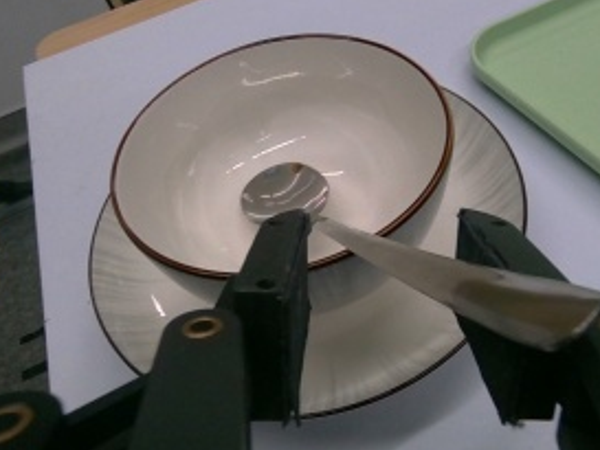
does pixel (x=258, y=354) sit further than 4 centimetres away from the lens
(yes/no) yes
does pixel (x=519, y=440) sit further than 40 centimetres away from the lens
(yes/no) no
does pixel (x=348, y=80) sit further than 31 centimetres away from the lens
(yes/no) no
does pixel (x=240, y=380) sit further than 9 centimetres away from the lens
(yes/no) no
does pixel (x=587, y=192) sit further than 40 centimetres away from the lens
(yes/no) no
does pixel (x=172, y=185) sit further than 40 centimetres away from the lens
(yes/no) no
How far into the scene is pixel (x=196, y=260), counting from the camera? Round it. 18 centimetres
